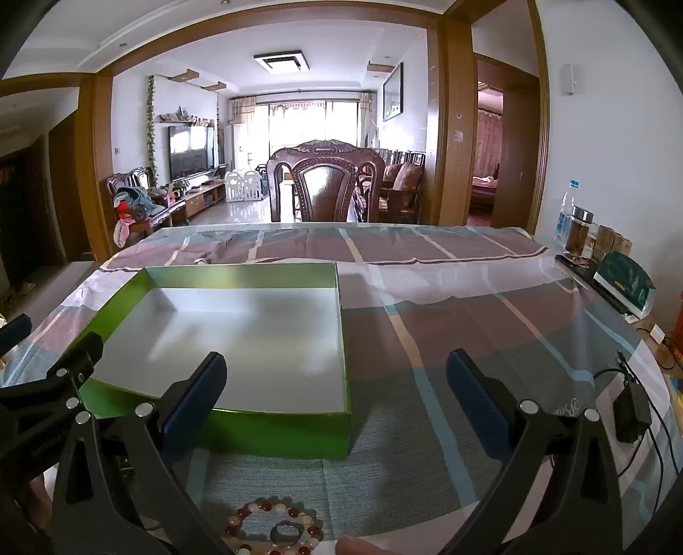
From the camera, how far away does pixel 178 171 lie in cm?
353.6

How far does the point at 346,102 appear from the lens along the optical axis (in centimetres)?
479.2

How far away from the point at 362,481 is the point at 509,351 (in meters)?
0.24

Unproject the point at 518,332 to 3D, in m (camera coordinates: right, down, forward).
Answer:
(0.252, 0.077, 0.297)

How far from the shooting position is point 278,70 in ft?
11.26

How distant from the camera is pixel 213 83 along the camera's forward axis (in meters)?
3.48

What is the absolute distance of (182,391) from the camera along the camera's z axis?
0.232ft

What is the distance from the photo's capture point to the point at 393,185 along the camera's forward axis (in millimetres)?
2825

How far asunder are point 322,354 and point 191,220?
4.04 m

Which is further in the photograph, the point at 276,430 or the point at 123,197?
the point at 123,197

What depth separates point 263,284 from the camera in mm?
318

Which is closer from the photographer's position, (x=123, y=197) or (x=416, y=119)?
(x=123, y=197)

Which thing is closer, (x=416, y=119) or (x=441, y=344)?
(x=441, y=344)

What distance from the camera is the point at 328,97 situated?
475.3 centimetres

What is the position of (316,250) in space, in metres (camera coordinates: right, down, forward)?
(-0.044, -0.055, 0.528)

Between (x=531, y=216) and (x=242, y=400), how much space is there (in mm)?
1289

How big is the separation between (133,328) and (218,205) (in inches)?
182.34

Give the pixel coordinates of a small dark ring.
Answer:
(287, 533)
